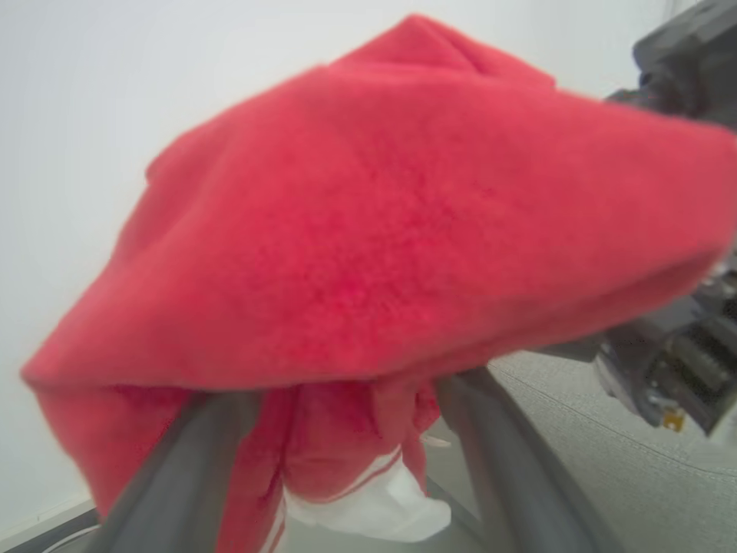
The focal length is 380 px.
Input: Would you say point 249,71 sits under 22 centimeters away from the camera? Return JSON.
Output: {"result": false}
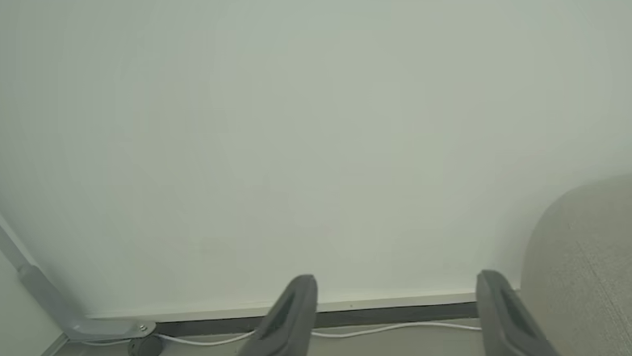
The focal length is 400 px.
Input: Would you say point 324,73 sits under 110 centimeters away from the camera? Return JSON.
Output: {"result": true}
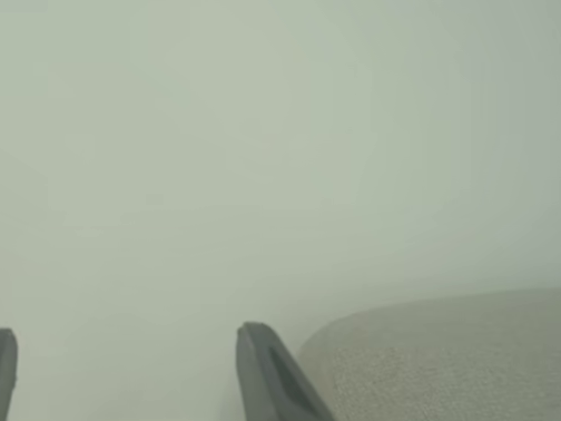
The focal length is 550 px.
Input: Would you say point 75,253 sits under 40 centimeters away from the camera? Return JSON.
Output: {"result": false}
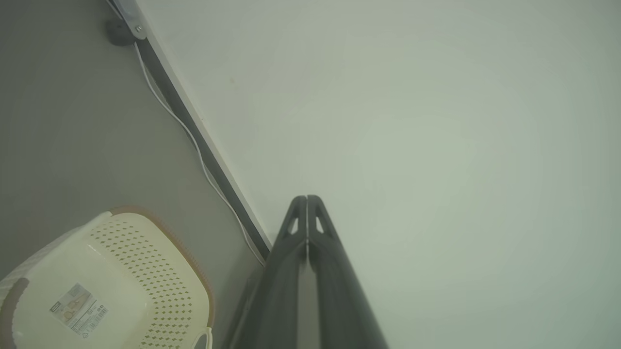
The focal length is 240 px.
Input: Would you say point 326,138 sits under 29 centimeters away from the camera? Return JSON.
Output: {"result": false}
